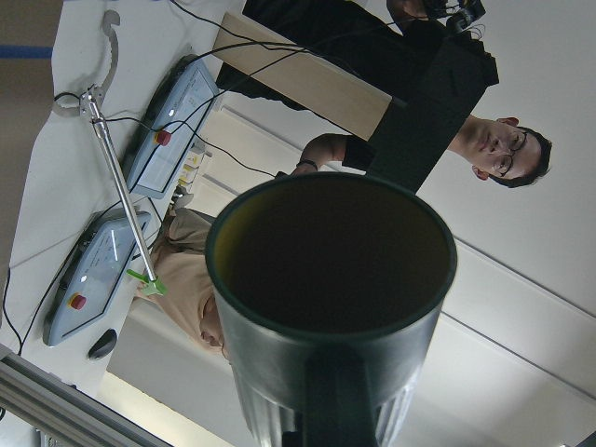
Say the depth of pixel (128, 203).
Its depth is about 32.2 in.
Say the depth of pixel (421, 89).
Its depth is about 35.3 in.
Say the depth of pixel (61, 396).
Its depth is about 20.5 in.
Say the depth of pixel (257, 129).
Its depth is about 93.0 in.
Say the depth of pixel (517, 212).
Its depth is about 87.0 in.
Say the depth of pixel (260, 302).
Its depth is about 7.4 in.
